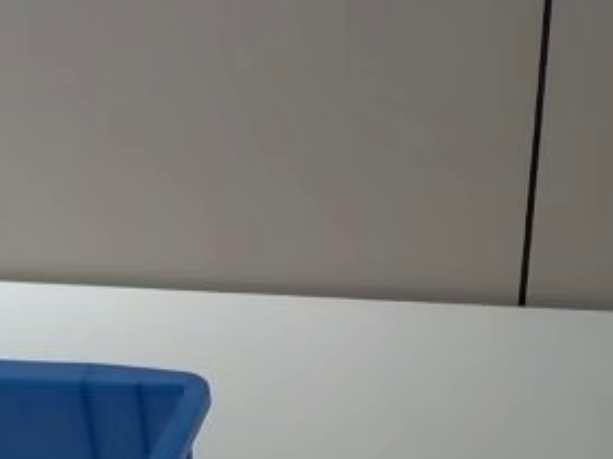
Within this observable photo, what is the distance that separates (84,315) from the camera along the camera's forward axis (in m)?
0.54

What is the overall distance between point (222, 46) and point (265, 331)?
0.558 feet

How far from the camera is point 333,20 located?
0.50m

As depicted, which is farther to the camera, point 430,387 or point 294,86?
point 294,86

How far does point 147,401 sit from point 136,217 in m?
0.25

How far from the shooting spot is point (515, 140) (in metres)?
0.51

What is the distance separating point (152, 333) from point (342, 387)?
0.13 meters

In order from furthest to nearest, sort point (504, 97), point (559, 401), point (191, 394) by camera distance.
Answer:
point (504, 97), point (559, 401), point (191, 394)

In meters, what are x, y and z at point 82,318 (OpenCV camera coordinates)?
(-0.141, 0.056, 0.537)

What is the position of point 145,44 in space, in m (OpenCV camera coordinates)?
(-0.096, -0.109, 0.519)

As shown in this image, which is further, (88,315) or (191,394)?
(88,315)

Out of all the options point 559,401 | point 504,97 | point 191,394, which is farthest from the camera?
point 504,97

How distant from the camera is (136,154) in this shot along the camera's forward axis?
547 mm

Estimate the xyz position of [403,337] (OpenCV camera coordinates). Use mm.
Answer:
(57, 64, 503)

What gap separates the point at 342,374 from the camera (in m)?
0.47

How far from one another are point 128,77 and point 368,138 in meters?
0.15

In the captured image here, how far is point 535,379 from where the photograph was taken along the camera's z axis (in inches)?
18.09

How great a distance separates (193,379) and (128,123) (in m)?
0.25

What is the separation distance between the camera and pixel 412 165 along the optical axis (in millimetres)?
524

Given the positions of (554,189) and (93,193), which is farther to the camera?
(93,193)

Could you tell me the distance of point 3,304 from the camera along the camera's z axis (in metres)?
0.56

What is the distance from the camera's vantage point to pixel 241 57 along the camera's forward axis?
51.4 cm

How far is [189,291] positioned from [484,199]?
0.20 meters
